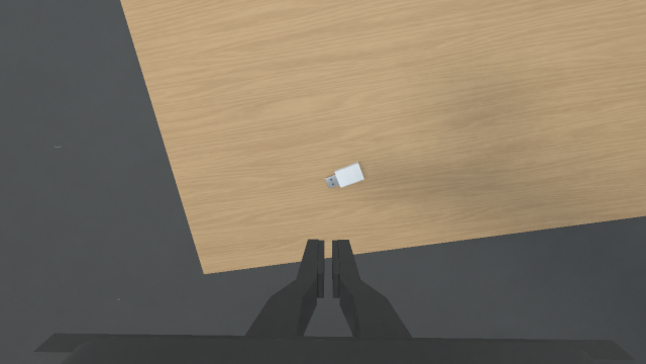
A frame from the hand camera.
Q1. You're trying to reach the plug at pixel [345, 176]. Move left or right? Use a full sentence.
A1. The plug at pixel [345, 176] lies to the gripper's right.

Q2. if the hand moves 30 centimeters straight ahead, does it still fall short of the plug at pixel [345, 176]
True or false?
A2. false

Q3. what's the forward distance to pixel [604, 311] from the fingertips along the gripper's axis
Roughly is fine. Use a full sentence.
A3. Counting only the direction the gripper points, pixel [604, 311] is ahead of the jaw tips by 18 centimeters.

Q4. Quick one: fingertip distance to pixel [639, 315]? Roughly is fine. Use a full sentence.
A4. Distance from the claw tips to pixel [639, 315] is estimated at 44 centimeters.

